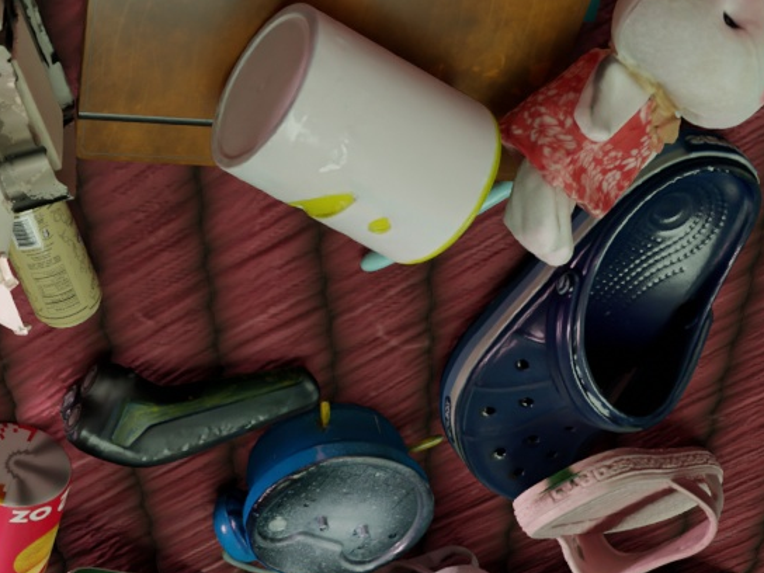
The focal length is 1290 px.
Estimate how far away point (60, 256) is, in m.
0.640
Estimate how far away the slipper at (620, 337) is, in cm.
71.7
